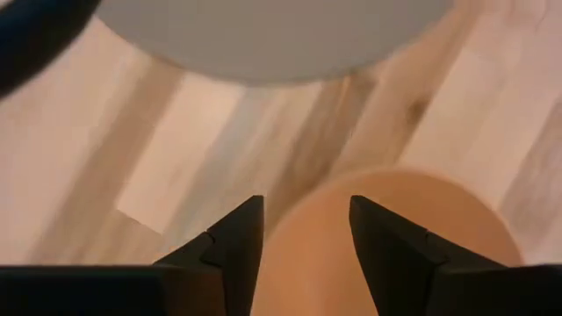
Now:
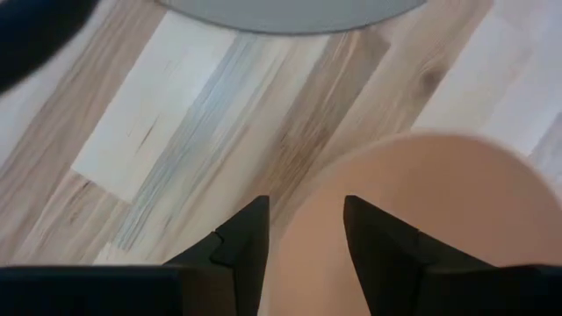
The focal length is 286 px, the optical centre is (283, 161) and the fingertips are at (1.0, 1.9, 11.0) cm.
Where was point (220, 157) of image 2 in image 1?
[238, 189]
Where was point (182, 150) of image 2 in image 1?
[205, 185]
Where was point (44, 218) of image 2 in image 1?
[93, 253]
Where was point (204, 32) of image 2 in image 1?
[217, 89]
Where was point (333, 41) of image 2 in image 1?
[327, 85]
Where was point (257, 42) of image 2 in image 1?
[262, 93]
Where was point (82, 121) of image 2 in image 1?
[123, 168]
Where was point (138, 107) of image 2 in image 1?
[167, 153]
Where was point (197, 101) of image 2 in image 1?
[214, 144]
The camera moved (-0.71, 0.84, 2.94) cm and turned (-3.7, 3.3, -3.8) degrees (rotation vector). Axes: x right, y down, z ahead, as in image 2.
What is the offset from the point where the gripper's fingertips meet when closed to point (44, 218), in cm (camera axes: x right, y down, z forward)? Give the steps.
Same point in image 1: (93, 253)
Lens distortion: small
Corrected for the turn = (93, 253) rotated by (3.7, -3.3, 3.8) degrees = (67, 223)
Disparity in x = 67 - 44 = 23 px
Pixels from centre = 67 - 283 = -216 px
Depth = (focal length * move right - pixels from centre * move ahead) / disparity = (286 * (-0.71) - (-216) * 2.94) / 23 = (-203.06 - (-635.04)) / 23 = 431.98 / 23 = 18.8 cm
Right of the camera ~ -16.0 cm
Down from the camera ~ 3.8 cm
From the fingertips = (right, down, depth) - fingertips = (-16.0, 3.8, 18.8) - (1.0, 1.9, 11.0) = (-17.0, 1.9, 7.8) cm
If I closed now, would that point be between the fingertips? no
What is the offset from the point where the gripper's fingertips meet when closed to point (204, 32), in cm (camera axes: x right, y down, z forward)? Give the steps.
Same point in image 1: (217, 89)
Lens distortion: small
Corrected for the turn = (217, 89) rotated by (3.7, -3.3, 3.8) degrees = (204, 63)
Disparity in y = 63 - 32 = 31 px
Pixels from centre = 63 - 161 = -98 px
Depth = (focal length * move down - pixels from centre * move ahead) / disparity = (286 * 0.84 - (-98) * 2.94) / 31 = (240.24 - (-288.12)) / 31 = 528.36 / 31 = 17.0 cm
Right of the camera = (x - centre x) * depth / focal length = (204 - 283) * 17.0 / 286 = -4.7 cm
Down from the camera = (y - centre y) * depth / focal length = (32 - 161) * 17.0 / 286 = -7.7 cm
From the fingertips = (right, down, depth) - fingertips = (-4.7, -7.7, 17.0) - (1.0, 1.9, 11.0) = (-5.7, -9.6, 6.0) cm
If I closed now, would that point be between the fingertips? no
